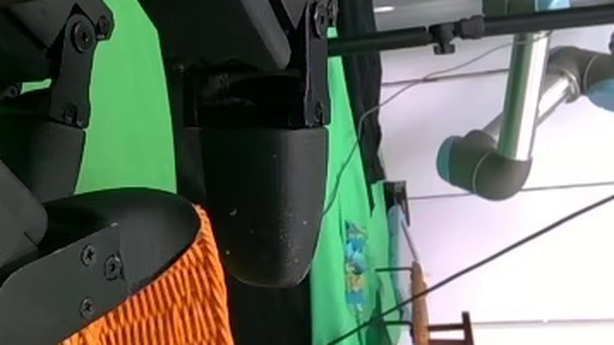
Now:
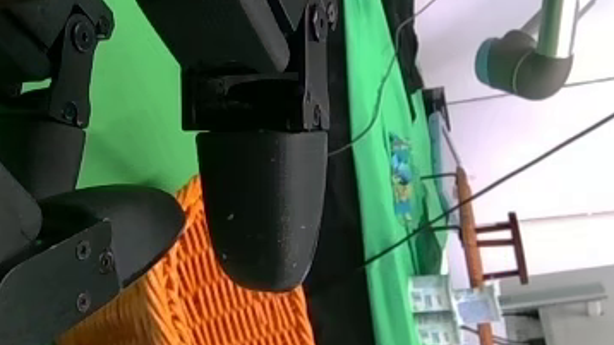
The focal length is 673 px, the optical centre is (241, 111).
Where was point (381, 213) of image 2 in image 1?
[332, 302]
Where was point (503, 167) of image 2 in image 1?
[456, 264]
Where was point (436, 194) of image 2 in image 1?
[391, 288]
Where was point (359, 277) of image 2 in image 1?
out of view
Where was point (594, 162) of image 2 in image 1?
[549, 268]
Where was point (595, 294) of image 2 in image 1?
out of view
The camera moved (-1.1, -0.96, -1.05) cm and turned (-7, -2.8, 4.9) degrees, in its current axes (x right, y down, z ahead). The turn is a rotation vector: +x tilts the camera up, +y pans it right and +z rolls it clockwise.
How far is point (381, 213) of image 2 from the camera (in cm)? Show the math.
In image 1: (332, 302)
Lens distortion: small
With the camera's turn undone = (332, 302) rotated by (7, 2.8, -4.9) degrees = (375, 207)
Disparity in x = 375 - 381 = -6 px, too small to triangulate
Estimated depth: about 90.8 cm
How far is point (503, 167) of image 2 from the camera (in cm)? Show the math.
In image 1: (456, 264)
Lens distortion: small
With the camera's turn undone = (456, 264) rotated by (7, 2.8, -4.9) degrees = (497, 161)
Disparity in x = 497 - 503 = -6 px, too small to triangulate
Estimated depth: about 203.9 cm
